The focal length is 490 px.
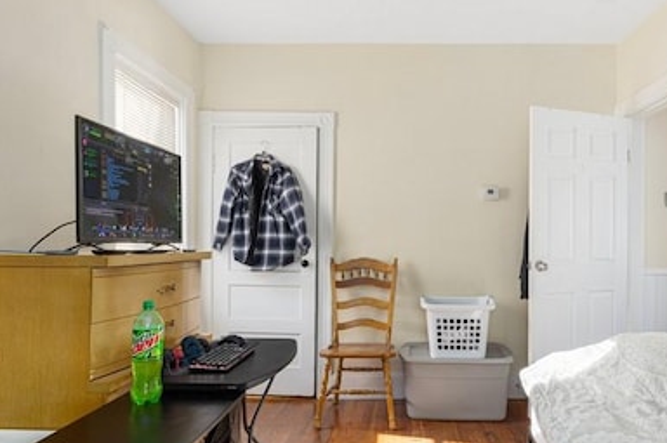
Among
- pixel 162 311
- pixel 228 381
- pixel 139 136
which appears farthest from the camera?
pixel 139 136

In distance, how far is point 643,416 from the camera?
131 cm

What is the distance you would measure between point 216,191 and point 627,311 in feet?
9.57

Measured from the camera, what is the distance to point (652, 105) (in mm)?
2732

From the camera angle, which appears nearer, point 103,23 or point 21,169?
point 21,169

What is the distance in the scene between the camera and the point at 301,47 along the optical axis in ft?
11.8

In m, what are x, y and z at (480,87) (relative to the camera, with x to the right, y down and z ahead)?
(1.05, -0.94, 3.40)

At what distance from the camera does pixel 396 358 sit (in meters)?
3.39

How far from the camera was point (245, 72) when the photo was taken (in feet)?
12.1

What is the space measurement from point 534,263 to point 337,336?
4.46 feet

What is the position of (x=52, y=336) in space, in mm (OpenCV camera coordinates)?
(-836, 357, 1665)

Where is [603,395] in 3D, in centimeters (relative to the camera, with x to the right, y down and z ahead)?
(90, 58, 150)

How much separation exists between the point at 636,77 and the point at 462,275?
5.60 ft

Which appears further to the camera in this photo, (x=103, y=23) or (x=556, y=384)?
(x=103, y=23)

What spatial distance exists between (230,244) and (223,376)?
198 centimetres

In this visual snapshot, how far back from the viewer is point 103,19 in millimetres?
2625

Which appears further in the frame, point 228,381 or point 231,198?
point 231,198

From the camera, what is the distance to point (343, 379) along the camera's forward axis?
136 inches

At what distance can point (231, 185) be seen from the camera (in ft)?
11.6

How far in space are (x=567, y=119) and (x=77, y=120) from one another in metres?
2.60

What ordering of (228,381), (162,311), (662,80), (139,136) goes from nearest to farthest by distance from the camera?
(228,381) → (162,311) → (662,80) → (139,136)

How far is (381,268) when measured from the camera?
3.33 metres

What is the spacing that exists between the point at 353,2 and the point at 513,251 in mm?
1882
